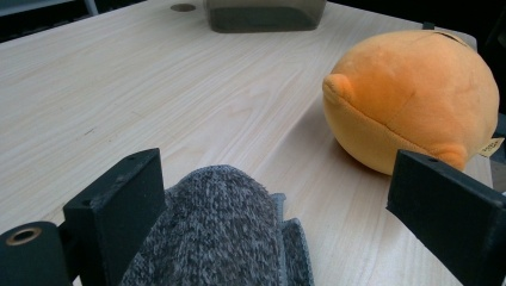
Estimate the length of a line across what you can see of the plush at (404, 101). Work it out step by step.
True size ≈ 12.6 cm
Opposite edges: (323, 107), (498, 95)
Size in the image = √((498 - 323)² + (107 - 95)²) = 175 px
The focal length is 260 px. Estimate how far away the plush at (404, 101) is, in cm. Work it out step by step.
Depth = focal length · true size / size in the image = 260 · 12.6 / 175 = 18.7 cm
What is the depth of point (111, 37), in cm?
39.5
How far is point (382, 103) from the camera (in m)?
0.178
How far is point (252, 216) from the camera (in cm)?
15.4
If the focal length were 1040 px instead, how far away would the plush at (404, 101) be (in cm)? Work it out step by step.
Depth = focal length · true size / size in the image = 1040 · 12.6 / 175 = 74.9 cm
